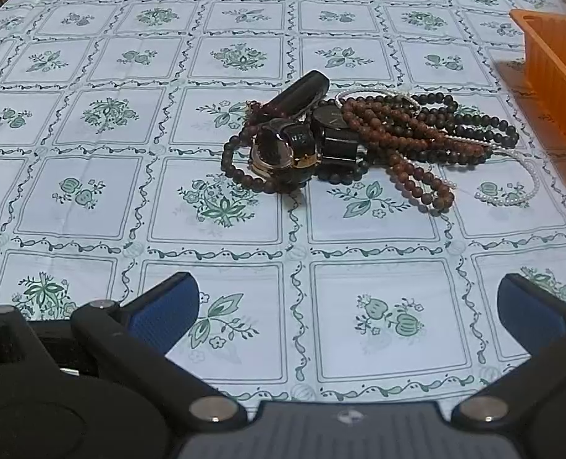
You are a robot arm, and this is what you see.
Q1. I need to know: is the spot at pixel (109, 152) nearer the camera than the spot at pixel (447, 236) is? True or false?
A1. False.

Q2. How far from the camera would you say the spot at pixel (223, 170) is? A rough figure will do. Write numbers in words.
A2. Thirty-one centimetres.

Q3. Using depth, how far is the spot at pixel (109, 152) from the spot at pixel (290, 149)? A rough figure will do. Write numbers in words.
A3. Fourteen centimetres.

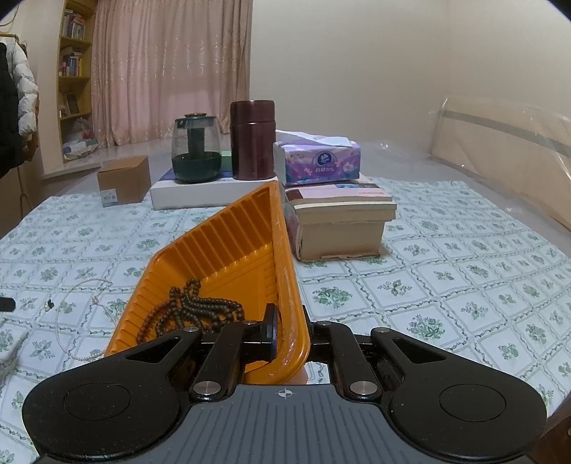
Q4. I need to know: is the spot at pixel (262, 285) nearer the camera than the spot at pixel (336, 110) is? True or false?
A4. True.

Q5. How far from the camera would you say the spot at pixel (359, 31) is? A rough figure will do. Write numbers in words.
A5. One hundred twelve centimetres.

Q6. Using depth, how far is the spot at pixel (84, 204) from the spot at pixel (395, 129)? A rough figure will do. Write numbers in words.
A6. One hundred sixty-four centimetres.

